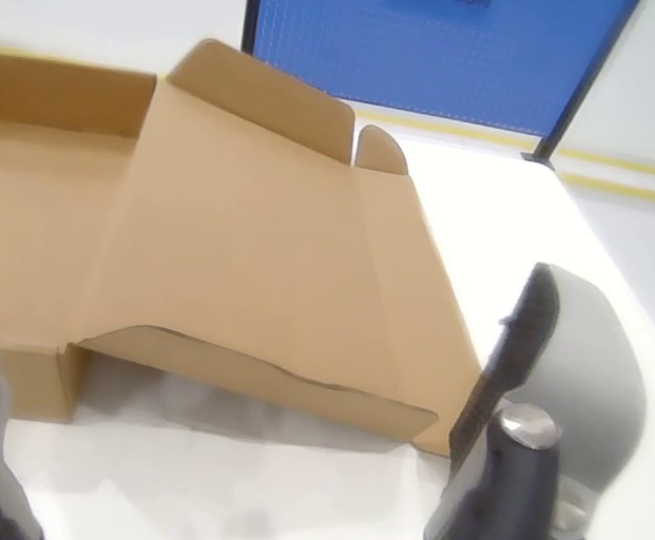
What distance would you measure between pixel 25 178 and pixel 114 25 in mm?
2120

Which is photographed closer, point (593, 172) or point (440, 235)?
point (440, 235)

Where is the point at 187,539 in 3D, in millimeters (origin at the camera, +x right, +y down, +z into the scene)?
(-71, 136, 242)

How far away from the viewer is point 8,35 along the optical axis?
2.129m

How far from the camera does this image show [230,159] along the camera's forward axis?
1.354ft

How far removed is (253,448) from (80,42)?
245.8cm

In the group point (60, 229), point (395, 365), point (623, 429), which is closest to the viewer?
point (623, 429)

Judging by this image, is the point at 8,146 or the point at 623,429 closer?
the point at 623,429

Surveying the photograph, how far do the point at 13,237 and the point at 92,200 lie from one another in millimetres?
73

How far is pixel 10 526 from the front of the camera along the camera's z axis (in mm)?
65

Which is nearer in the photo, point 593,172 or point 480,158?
point 480,158

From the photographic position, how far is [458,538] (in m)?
0.067

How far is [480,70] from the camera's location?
7.965 feet

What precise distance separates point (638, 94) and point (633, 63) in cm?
17.4

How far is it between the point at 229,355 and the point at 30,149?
0.341 metres

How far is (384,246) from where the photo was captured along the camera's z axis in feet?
1.458

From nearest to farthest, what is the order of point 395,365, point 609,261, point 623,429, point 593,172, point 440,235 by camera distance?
point 623,429, point 395,365, point 440,235, point 609,261, point 593,172

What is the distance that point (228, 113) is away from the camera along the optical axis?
47.1cm

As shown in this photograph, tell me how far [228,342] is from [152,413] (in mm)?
67

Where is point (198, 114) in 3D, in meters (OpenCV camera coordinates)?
(-0.115, -0.137, 0.441)

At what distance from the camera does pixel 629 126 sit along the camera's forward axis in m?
2.724

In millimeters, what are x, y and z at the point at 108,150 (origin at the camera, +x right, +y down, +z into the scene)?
(-209, -114, 460)

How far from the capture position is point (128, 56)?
224.3 cm
